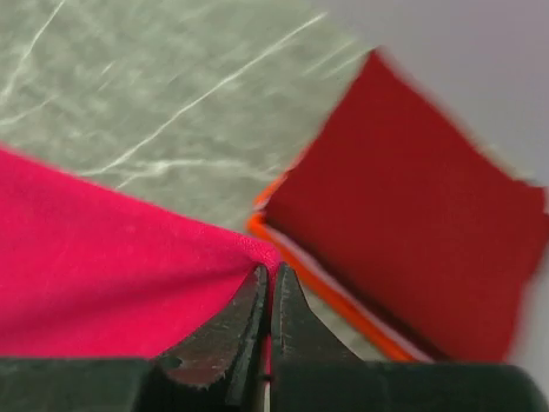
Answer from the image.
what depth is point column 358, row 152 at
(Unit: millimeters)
402 mm
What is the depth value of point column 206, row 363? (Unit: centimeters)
7.4 cm
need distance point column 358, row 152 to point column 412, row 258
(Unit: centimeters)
10.3 cm
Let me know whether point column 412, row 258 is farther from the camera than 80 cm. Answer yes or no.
No
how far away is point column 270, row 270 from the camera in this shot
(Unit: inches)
5.5 in
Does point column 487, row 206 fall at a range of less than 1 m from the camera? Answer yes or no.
Yes
